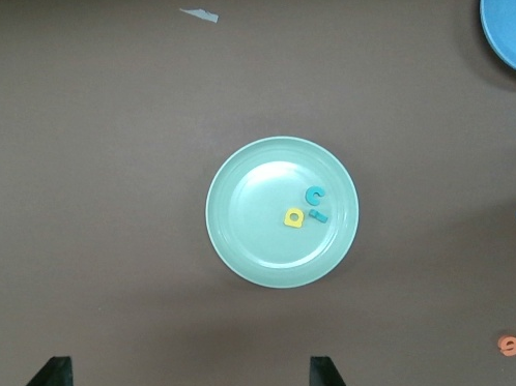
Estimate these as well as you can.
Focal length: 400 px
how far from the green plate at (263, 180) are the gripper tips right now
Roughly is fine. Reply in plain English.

About 16 inches from the green plate.

